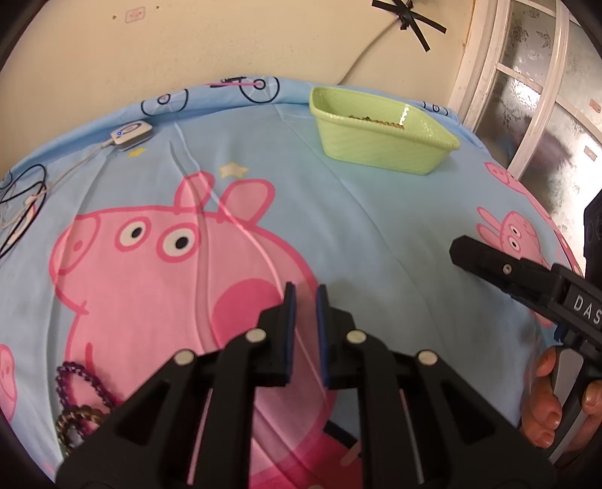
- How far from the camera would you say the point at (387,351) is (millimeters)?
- Approx. 70 millimeters.
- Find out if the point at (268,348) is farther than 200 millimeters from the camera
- No.
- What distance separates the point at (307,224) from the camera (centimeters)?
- Approx. 16.7 centimeters.
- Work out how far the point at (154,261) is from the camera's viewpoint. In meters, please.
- Approx. 0.131 meters.
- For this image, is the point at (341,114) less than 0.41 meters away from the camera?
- Yes.
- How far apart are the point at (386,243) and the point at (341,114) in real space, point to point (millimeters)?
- Approx. 253 millimeters.
